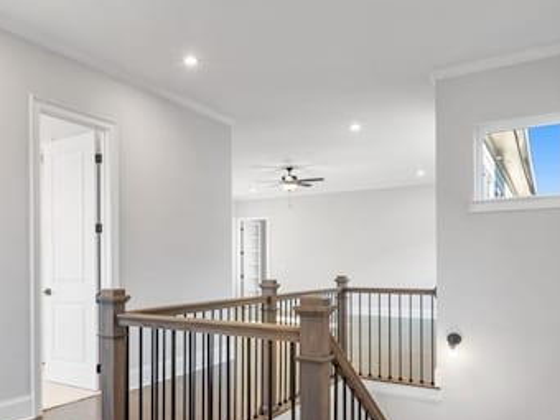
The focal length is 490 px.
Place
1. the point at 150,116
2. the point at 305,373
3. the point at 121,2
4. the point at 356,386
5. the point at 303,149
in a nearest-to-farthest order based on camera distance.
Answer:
the point at 305,373
the point at 356,386
the point at 121,2
the point at 150,116
the point at 303,149

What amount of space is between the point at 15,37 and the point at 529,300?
4692mm

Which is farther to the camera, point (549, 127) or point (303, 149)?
point (303, 149)

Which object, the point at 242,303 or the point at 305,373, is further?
the point at 242,303

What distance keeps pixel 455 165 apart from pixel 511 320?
149 cm

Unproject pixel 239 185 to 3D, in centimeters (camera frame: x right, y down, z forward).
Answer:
(-100, -54, 1142)

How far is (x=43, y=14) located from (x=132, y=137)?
135 cm

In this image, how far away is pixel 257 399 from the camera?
151 inches

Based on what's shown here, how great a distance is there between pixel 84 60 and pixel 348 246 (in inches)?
344

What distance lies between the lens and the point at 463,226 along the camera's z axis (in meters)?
4.93

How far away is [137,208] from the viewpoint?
4.45 metres

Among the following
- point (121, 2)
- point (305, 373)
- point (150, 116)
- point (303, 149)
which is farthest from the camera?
point (303, 149)

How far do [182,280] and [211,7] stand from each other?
8.58ft

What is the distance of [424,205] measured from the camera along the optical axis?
11336 millimetres

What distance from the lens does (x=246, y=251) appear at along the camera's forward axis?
13116mm

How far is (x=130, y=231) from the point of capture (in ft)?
14.2

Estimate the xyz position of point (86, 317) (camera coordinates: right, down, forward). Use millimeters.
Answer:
(-1772, 973, 4176)

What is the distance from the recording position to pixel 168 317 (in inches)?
92.4

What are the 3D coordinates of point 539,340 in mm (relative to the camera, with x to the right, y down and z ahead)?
(2174, 1143, 4552)

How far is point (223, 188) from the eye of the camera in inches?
229

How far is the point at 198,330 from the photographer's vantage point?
2.15 metres

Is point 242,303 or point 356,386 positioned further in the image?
point 242,303

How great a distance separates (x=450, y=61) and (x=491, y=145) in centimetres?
91
